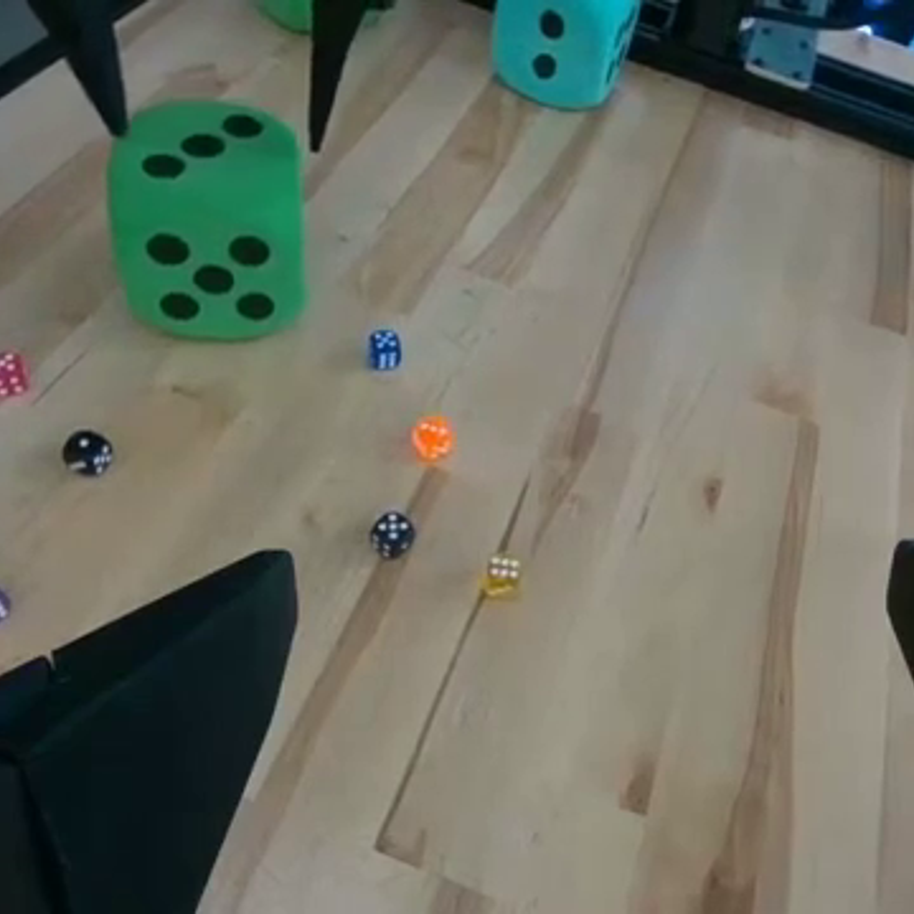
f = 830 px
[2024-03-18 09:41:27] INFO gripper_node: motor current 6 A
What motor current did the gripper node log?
6 A
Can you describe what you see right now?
I see dice of various colours, some large and some small, scattered on a flat surface, with dark gripper fingers at the edges of the view.
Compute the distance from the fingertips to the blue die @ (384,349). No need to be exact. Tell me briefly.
My estimate: 30 cm.
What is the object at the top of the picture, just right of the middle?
It is a big turquoise die with black dots.
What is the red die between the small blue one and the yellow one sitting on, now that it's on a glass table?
The table isn't glass; the surface the dice are on is wood.
